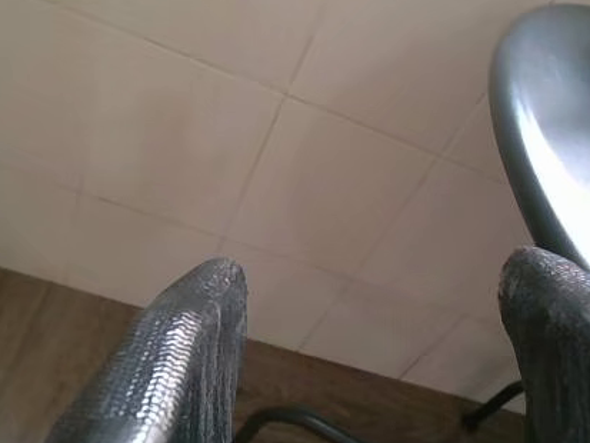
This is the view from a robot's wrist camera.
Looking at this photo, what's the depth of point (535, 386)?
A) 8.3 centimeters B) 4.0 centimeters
A) 8.3 centimeters
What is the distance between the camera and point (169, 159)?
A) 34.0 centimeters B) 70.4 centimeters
B) 70.4 centimeters
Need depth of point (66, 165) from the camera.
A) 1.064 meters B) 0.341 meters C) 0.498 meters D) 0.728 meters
D) 0.728 meters
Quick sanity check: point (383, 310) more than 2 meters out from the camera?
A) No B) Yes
A) No
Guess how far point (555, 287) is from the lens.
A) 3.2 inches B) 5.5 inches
A) 3.2 inches
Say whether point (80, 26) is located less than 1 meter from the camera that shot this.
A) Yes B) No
A) Yes
